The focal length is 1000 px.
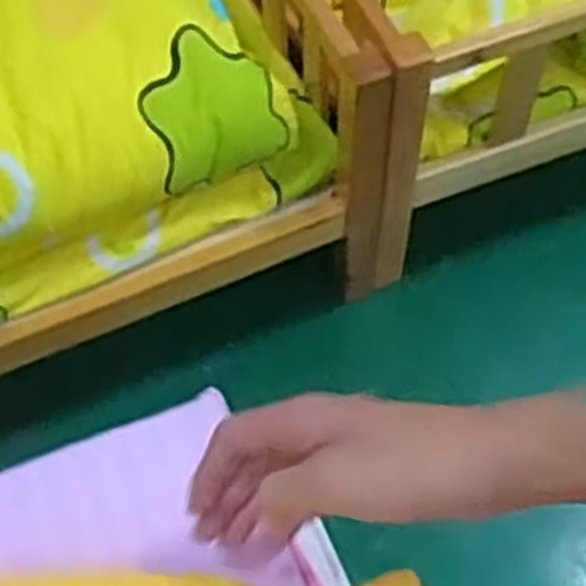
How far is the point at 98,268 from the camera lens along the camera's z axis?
59.49 inches

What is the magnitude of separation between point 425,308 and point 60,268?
2.249 ft

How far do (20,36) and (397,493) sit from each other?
1.142 metres

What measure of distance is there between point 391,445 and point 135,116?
1.104 m

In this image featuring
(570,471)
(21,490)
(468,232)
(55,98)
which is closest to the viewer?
(570,471)

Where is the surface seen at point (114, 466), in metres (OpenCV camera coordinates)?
(-0.097, 0.095, 0.536)

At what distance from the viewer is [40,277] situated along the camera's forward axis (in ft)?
4.860

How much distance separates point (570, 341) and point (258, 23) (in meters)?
0.826

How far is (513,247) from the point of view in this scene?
188.0cm

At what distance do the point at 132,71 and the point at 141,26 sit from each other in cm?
6.6

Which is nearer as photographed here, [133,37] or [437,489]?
[437,489]

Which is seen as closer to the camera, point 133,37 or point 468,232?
point 133,37

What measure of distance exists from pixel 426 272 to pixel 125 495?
132.9 centimetres

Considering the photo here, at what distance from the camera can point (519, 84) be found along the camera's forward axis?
1589 mm

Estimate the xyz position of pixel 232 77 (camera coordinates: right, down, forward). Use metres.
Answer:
(-0.085, -0.297, 1.425)

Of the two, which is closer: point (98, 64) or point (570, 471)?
point (570, 471)

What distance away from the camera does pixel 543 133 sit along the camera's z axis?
65.00 inches

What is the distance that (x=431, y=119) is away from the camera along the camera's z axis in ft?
5.196

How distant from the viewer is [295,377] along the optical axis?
1.885 meters

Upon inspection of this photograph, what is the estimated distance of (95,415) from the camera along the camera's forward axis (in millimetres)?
1795

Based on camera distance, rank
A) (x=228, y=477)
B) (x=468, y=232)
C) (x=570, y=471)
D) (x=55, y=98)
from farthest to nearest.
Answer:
(x=468, y=232) > (x=55, y=98) > (x=228, y=477) > (x=570, y=471)

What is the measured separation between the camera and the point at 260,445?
17.54 inches

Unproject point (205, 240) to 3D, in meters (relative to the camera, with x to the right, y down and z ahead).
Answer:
(-0.135, -0.079, 1.549)
